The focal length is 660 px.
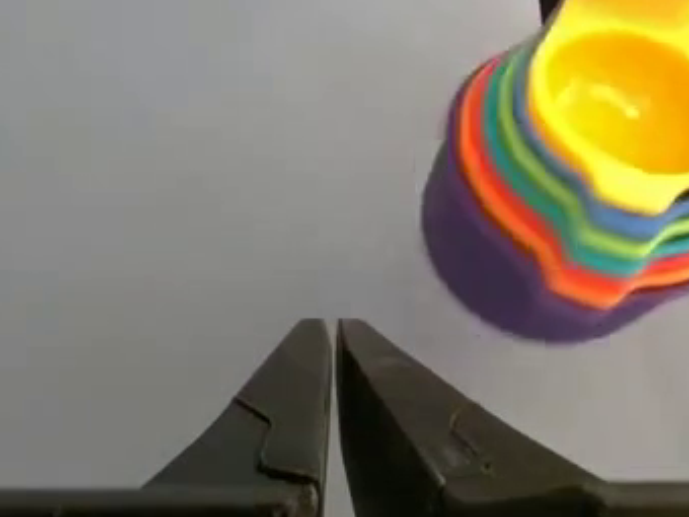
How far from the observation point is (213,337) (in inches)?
8.72

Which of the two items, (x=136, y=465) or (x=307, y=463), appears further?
(x=136, y=465)

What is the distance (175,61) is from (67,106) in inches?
2.06

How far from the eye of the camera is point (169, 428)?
20.2cm

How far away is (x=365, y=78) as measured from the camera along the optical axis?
0.31 metres

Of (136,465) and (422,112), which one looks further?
(422,112)

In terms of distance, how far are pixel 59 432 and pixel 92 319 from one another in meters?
0.04

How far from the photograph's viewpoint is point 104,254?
229mm

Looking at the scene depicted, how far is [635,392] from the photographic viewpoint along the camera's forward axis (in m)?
0.25

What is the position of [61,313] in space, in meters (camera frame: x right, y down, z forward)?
(-0.094, 0.018, 0.213)

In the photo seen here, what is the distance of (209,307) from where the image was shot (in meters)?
0.23

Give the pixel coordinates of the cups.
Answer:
[602,205]

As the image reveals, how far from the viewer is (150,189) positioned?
248 millimetres

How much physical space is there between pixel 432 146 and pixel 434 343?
94 mm

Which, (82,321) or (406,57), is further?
(406,57)

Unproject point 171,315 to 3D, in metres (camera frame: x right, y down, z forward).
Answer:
(-0.059, 0.019, 0.223)

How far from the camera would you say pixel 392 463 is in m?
0.08

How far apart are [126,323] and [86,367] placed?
20 mm
